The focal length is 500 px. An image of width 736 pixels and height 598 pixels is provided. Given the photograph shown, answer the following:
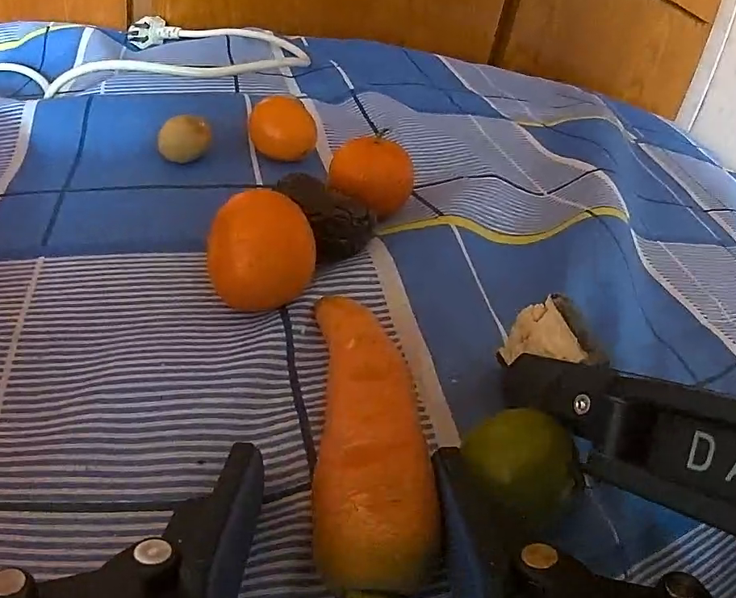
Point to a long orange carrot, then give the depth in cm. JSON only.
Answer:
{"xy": [372, 453], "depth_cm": 10.6}

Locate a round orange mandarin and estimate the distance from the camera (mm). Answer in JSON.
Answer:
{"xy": [261, 249], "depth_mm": 149}

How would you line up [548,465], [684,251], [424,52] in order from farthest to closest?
1. [424,52]
2. [684,251]
3. [548,465]

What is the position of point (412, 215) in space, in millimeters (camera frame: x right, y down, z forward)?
(21, -39, 226)

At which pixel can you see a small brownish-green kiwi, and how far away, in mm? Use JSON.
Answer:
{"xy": [184, 139], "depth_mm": 224}

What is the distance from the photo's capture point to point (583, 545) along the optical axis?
11.4 cm

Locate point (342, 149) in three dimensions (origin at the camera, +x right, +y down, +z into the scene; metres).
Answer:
(-0.011, -0.067, 0.215)

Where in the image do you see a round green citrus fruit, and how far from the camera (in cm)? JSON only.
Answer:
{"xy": [517, 466], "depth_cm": 10.8}

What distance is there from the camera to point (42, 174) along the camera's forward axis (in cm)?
20.2

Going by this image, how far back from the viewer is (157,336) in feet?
0.477

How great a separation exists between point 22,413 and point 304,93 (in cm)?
28.0

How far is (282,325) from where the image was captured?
161 mm

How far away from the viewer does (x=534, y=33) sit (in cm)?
50.2

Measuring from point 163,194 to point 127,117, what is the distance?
78 mm

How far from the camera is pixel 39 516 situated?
93 mm

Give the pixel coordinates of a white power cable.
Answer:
(154, 70)

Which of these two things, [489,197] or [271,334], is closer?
[271,334]

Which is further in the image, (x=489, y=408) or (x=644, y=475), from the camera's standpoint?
(x=489, y=408)

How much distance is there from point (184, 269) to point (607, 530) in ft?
0.545

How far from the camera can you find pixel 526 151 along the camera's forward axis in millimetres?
326

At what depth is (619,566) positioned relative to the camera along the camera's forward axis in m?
0.110

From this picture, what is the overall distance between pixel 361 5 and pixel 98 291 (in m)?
0.410
